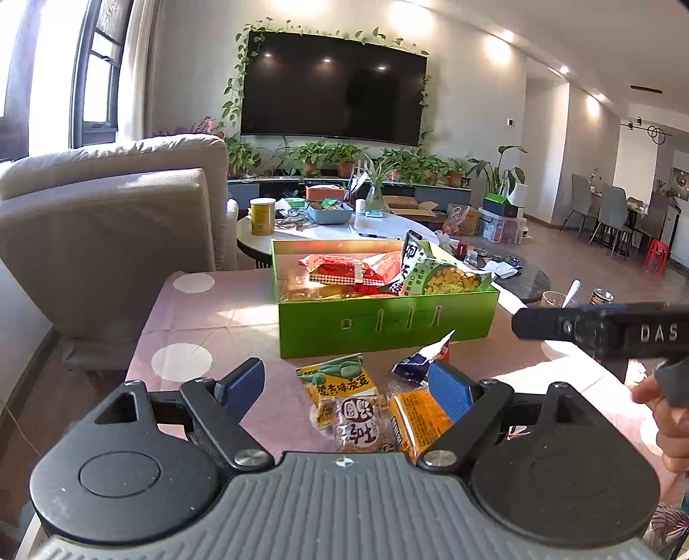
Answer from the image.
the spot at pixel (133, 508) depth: 3.7 centimetres
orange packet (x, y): (420, 420)
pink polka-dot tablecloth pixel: (203, 319)
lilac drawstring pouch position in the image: Not found
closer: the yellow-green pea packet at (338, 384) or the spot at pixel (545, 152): The yellow-green pea packet at (338, 384)
